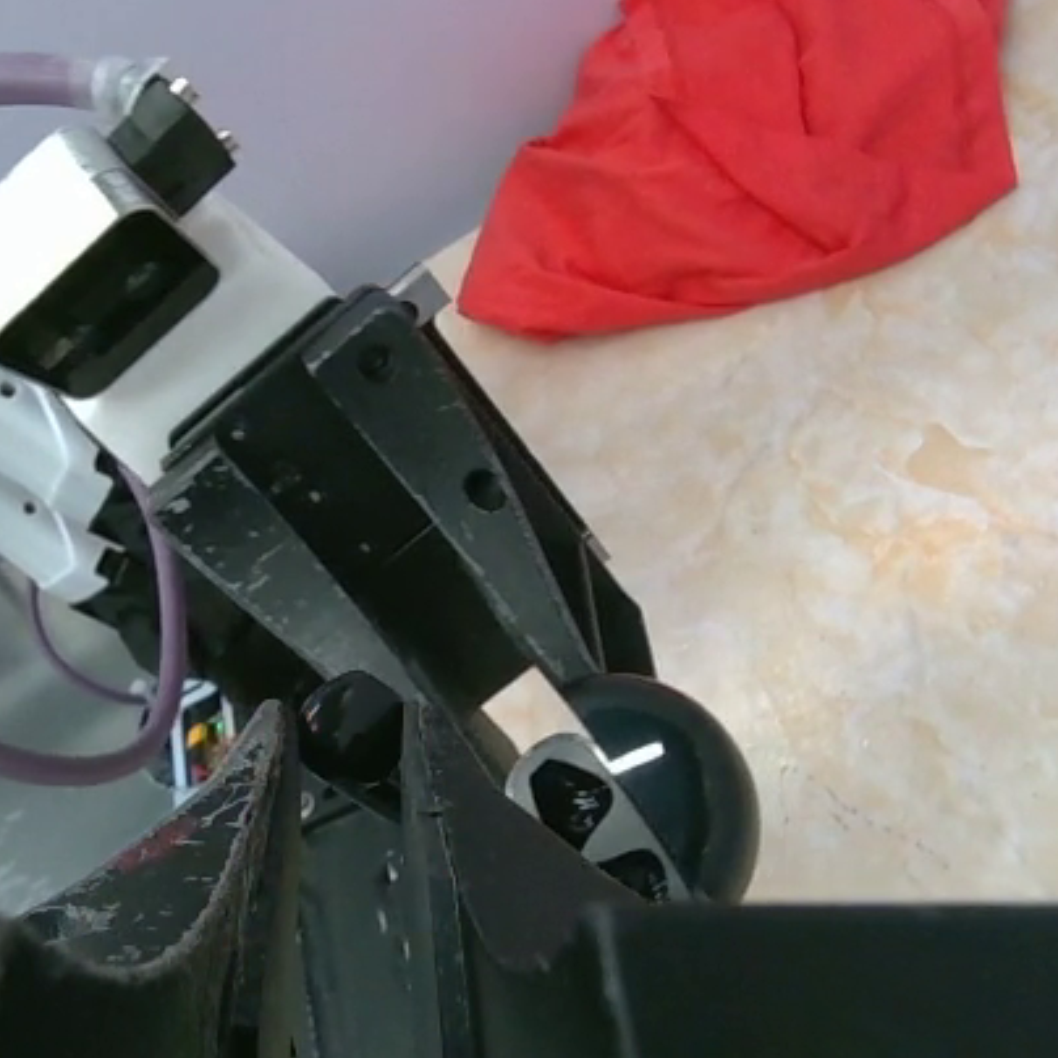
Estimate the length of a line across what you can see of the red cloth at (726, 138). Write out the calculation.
Physical size ≈ 26.4 cm
Opposite edges: (534, 143), (1008, 131)
Size in the image = √((1008 − 534)² + (143 − 131)²) = 474 px
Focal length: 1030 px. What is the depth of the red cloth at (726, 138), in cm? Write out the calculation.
Distance = focal length × physical size / size in the image = 1030 × 26.4 / 474 = 57.4 cm
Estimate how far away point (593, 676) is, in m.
0.18
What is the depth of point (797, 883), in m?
0.38
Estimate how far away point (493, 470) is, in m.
0.20
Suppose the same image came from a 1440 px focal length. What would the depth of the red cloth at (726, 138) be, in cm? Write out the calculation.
Distance = focal length × physical size / size in the image = 1440 × 26.4 / 474 = 80.2 cm
